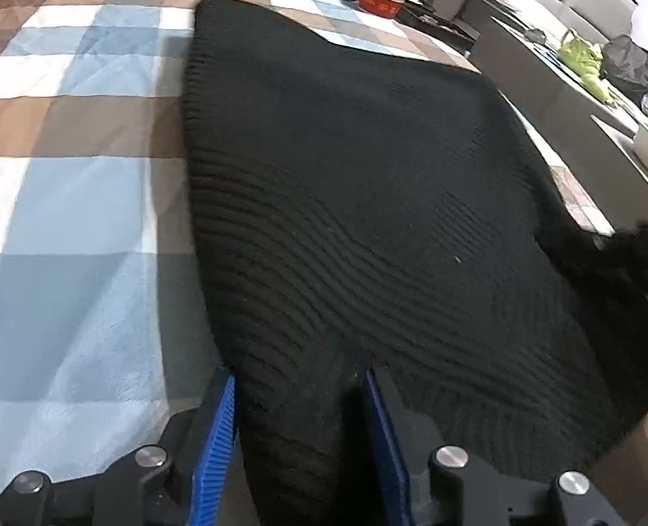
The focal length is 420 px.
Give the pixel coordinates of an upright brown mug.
No upright brown mug in view, so I can't say.
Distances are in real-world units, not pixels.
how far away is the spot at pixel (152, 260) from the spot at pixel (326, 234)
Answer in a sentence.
The spot at pixel (326, 234) and the spot at pixel (152, 260) sit about 7.6cm from each other.
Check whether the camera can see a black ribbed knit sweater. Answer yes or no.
Yes.
